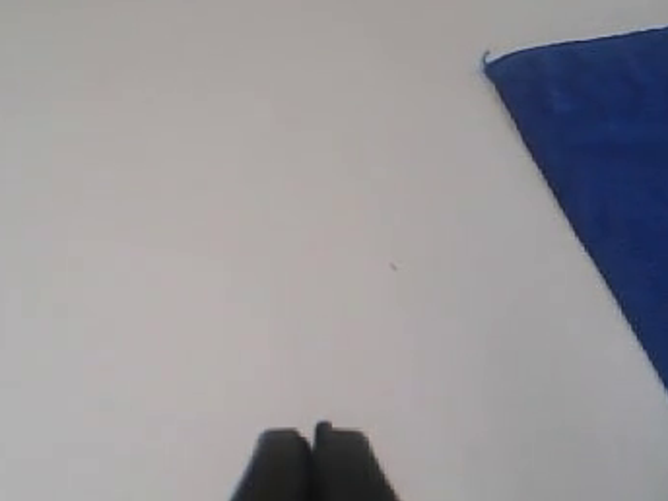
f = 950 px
the spot at (604, 32) depth (from camera) (cm): 56
the spot at (210, 109) depth estimate (cm): 52
the spot at (346, 402) distance from the spot at (408, 338) (cm): 4
which nearer the spot at (276, 65) or the spot at (408, 338): spot at (408, 338)
measured depth of the spot at (488, 257) (cm): 44
